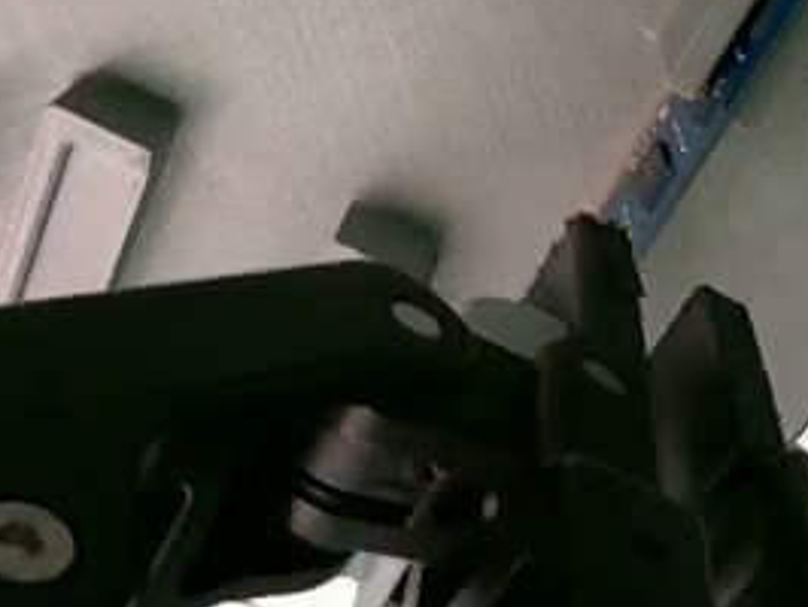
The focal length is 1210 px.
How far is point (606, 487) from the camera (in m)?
0.102
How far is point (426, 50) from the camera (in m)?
0.188
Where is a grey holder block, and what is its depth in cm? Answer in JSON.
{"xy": [104, 144], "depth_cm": 18.5}
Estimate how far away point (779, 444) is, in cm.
13.3
